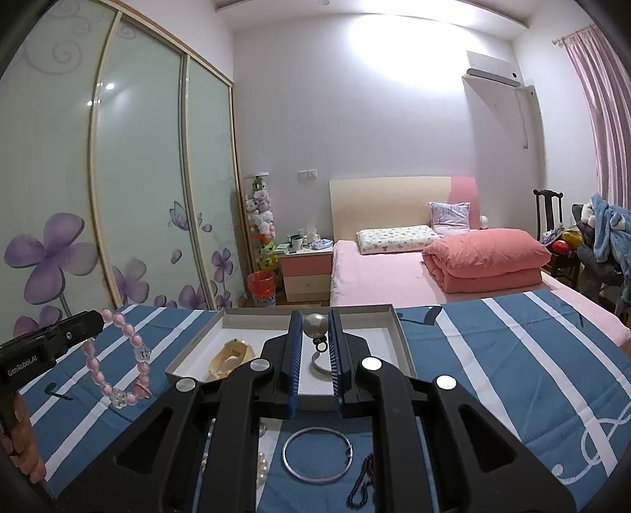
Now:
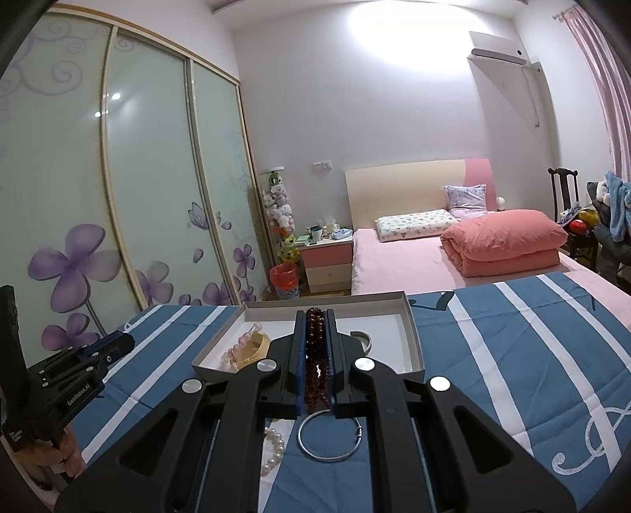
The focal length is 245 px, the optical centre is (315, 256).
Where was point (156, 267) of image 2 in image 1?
[134, 265]
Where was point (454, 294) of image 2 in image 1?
[441, 309]
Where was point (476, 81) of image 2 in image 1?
[468, 100]
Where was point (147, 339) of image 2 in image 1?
[119, 341]
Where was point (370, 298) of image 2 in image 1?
[355, 309]
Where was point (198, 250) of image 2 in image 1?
[177, 251]
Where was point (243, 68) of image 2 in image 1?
[238, 70]
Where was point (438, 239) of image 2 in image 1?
[419, 254]
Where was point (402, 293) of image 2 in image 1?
[390, 306]
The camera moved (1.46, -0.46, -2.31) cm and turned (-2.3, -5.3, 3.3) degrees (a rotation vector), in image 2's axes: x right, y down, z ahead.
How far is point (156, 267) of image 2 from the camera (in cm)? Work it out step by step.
Same point in image 1: (134, 265)
Lens distortion: too large to triangulate
Depth by eye ~ 109.7 cm
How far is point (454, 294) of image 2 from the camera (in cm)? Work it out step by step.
Same point in image 1: (441, 309)
Lens distortion: too large to triangulate
Depth by eye ~ 42.6 cm
